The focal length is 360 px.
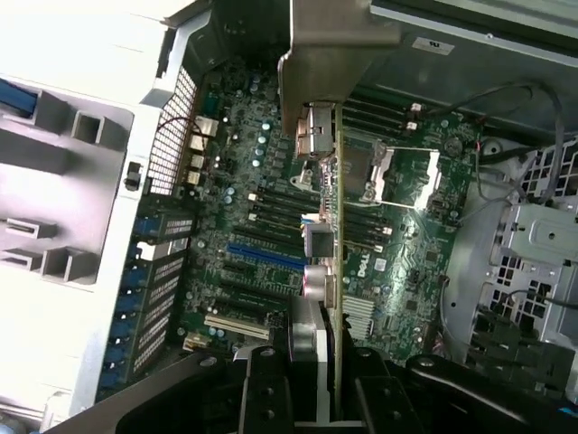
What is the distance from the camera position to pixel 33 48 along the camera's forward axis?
40.9 cm

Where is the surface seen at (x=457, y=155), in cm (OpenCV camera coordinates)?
(18.8, -7.4, 39.3)

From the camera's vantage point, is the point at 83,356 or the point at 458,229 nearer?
the point at 83,356

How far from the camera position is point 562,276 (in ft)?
1.065

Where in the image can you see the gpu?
(335, 208)

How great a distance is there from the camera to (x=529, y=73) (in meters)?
0.280

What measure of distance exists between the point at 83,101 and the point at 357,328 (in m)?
0.406

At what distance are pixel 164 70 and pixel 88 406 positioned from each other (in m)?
0.245

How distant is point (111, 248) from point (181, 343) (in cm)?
19.5

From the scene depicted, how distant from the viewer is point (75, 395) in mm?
245

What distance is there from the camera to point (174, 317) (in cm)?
39.8

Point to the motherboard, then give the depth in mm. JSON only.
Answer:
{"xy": [235, 225], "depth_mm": 395}

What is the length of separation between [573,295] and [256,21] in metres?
0.378

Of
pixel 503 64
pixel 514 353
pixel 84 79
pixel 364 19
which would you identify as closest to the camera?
pixel 364 19

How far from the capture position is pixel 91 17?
408 millimetres

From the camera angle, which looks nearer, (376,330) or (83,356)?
(83,356)

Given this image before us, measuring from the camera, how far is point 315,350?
0.111 m

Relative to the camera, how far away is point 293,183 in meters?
0.393

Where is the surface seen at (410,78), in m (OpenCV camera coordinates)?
(0.122, -0.143, 0.354)
